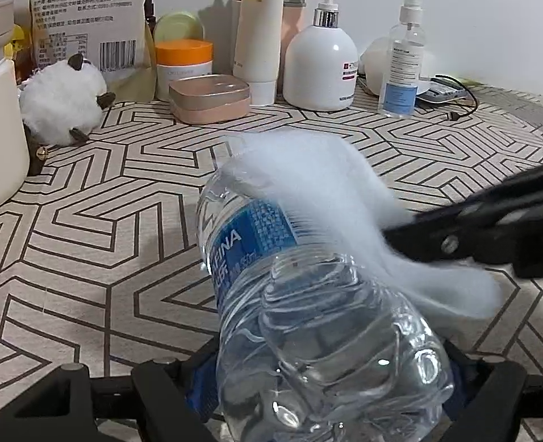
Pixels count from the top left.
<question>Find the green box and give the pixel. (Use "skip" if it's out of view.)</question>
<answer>skip</answer>
<question>Along the viewing direction, how far away is point [523, 312]? Tell me briefly.</question>
<answer>Around 185 millimetres.</answer>
<question>What distance is there between the white pump bottle at [320, 65] and point [321, 110]? Tell me briefly. (Use "skip" if it's out of view.)</question>
<answer>Roughly 46 millimetres.</answer>
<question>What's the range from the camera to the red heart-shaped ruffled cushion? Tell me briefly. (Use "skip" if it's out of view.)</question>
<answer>skip</answer>
<question>Can you see the spray bottle?</question>
<answer>Yes</answer>
